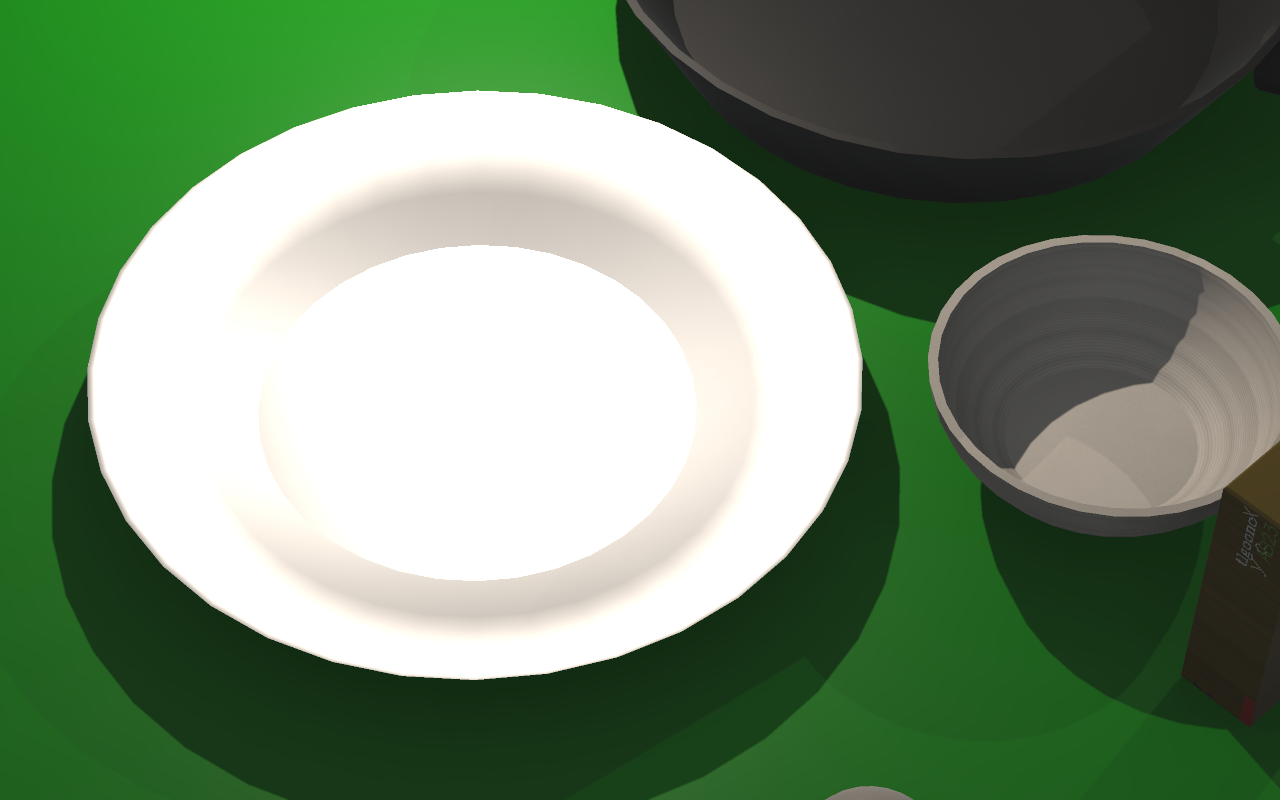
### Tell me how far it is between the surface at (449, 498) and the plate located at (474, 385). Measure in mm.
45 mm.

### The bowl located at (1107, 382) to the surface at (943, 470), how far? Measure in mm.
61 mm.

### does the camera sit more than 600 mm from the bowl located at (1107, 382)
Yes.

